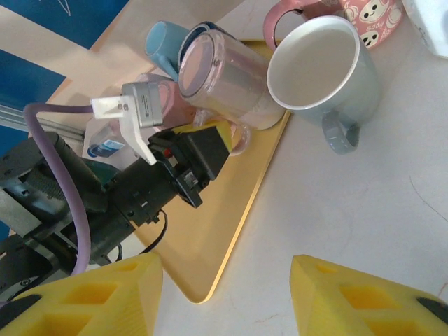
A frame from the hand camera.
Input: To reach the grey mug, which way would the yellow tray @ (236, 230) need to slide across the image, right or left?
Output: Right
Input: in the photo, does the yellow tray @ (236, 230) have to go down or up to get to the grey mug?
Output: Up
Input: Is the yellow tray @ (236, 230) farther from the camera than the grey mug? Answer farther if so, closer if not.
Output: Farther
